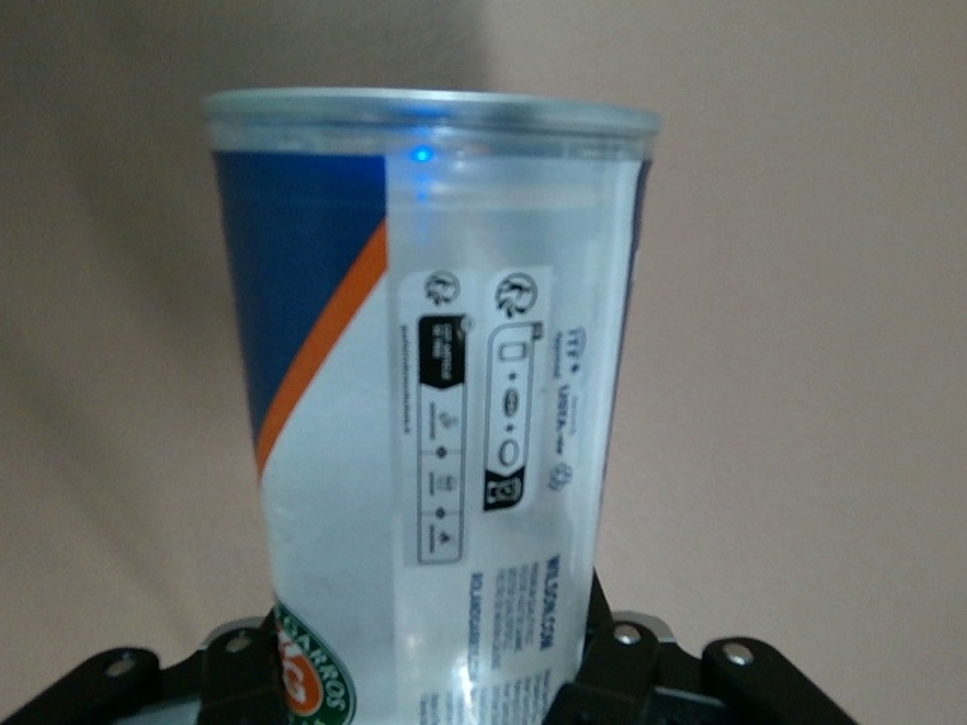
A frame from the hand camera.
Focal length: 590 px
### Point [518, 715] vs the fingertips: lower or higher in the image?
lower

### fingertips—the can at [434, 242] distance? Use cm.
11.2

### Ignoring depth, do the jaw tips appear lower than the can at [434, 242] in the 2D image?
yes

